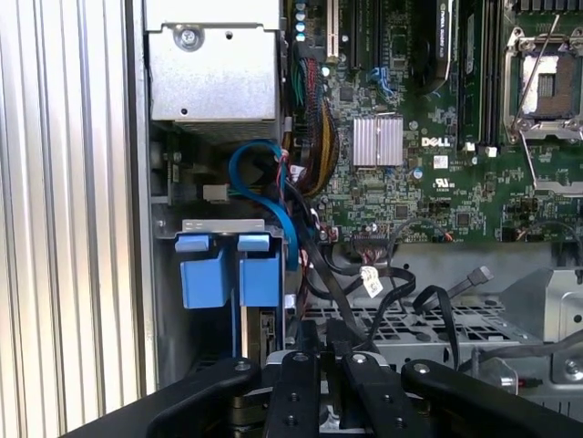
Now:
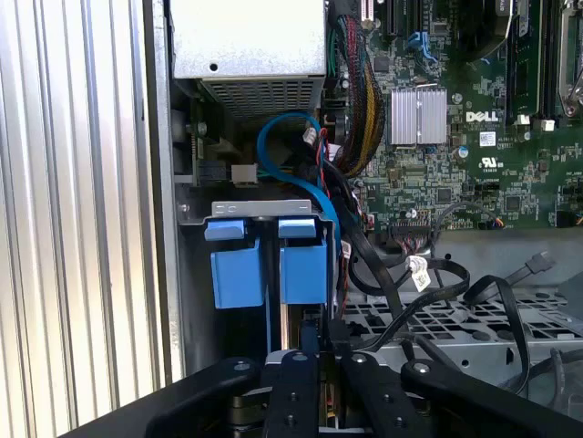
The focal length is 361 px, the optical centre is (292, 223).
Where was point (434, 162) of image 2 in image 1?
[393, 182]
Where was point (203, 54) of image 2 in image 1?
[176, 100]
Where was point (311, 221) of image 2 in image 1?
[266, 237]
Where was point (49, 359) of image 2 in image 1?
[41, 354]
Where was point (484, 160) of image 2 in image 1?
[437, 180]
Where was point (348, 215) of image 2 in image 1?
[304, 230]
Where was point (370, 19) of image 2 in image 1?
[335, 55]
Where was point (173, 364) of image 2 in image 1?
[146, 354]
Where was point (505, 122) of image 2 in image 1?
[456, 147]
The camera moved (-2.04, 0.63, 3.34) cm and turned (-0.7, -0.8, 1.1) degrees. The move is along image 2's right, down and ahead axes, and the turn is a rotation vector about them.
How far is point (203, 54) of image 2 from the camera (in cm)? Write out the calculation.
Same point in image 1: (176, 100)
Lens distortion: small
Without the rotation = (176, 100) rotated by (0.7, 0.8, -1.1) degrees = (179, 98)
Shift in y = 98 - 54 = 44 px
Pixels from centre = 98 - 223 = -125 px
Depth = (focal length * move down - pixels from centre * move ahead) / shift = (361 * 0.63 - (-125) * 3.34) / 44 = (227.43 - (-417.5)) / 44 = 644.93 / 44 = 14.7 cm
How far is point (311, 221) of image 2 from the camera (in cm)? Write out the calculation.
Same point in image 1: (266, 237)
Lens distortion: small
Without the rotation = (266, 237) rotated by (0.7, 0.8, -1.1) degrees = (271, 233)
Shift in x = 271 - 311 = -40 px
Pixels from centre = 271 - 292 = -21 px
Depth = (focal length * move right - pixels from centre * move ahead) / shift = (361 * (-2.04) - (-21) * 3.34) / (-40) = (-736.44 - (-70.14)) / (-40) = -666.3 / (-40) = 16.7 cm
